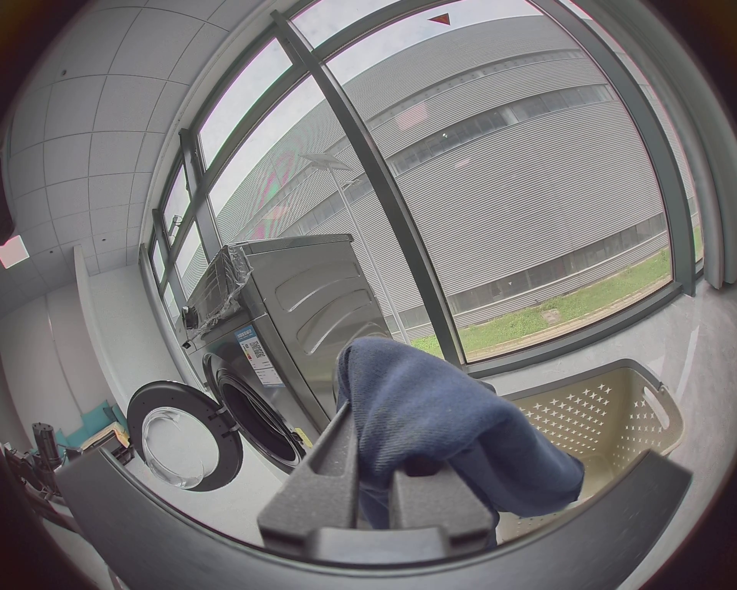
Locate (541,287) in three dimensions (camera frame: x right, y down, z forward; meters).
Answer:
(0.781, -0.029, 0.735)

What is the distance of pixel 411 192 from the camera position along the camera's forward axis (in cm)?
82.9

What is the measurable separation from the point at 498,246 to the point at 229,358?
100.0 cm

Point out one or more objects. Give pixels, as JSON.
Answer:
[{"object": "cloth", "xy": [431, 406]}]

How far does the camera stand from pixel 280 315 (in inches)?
12.06

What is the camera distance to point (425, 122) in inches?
27.49

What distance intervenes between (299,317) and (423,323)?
764 millimetres

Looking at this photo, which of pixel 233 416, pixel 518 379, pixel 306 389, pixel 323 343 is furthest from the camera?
pixel 518 379

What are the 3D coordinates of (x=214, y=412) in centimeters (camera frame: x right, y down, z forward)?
(-50.3, 38.4, 48.2)

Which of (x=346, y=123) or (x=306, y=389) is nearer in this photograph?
(x=306, y=389)

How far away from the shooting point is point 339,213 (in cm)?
97.3

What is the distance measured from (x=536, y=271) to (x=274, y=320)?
1003 millimetres

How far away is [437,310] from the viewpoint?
2.622 ft

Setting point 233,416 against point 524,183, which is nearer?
point 233,416

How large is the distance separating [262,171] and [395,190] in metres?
0.958

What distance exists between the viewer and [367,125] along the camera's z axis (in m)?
0.786

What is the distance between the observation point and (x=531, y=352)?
0.776 meters

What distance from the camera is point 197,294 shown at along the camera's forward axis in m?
0.330
